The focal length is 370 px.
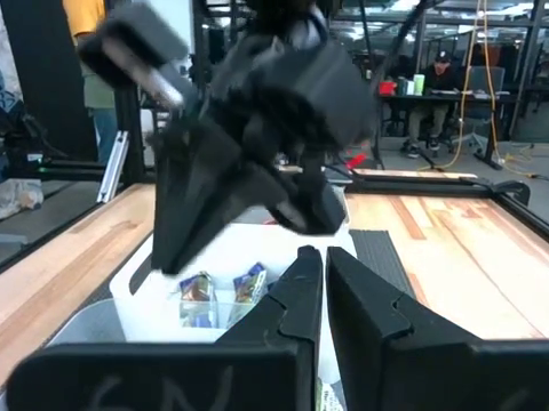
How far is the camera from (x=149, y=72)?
188 mm

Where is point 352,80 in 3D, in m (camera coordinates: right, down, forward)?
(0.040, -0.064, 0.189)

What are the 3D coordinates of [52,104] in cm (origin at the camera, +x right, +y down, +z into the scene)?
(-162.3, -74.1, 280.5)

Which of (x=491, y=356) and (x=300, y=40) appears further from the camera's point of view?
(x=300, y=40)

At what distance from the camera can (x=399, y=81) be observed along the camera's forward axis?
12.515ft

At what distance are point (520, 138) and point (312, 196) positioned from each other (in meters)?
5.061

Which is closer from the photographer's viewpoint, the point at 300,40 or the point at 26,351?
the point at 300,40

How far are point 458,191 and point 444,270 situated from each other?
0.321m

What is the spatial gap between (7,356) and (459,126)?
4.681 metres

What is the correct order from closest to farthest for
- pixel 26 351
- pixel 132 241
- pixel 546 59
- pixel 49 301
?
pixel 26 351
pixel 49 301
pixel 132 241
pixel 546 59

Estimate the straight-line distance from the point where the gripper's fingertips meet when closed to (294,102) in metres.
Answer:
0.107

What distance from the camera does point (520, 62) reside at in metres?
3.842

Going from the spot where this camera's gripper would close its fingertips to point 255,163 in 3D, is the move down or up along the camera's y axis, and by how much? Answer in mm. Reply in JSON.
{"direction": "up", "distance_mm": 43}

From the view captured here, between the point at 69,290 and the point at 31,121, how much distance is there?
20.37 inches

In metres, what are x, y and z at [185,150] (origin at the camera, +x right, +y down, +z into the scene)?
(-0.047, -0.029, 0.201)

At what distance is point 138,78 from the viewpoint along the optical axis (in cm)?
19.1

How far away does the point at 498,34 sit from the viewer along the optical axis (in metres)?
3.767

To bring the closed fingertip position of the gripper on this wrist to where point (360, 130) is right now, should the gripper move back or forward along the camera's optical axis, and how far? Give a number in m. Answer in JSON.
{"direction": "forward", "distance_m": 0.091}

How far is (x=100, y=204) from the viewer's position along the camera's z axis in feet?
2.181

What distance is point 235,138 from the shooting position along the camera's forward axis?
20.8cm

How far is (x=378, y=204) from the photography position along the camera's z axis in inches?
26.80

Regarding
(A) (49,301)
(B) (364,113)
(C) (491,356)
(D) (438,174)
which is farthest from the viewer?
(D) (438,174)

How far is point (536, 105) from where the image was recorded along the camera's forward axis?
4123mm

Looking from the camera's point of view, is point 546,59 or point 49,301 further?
point 546,59

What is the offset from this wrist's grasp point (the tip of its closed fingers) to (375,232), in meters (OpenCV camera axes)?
(0.139, 0.023, 0.459)

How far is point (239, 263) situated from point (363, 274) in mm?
329

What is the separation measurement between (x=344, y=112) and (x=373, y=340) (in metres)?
0.145
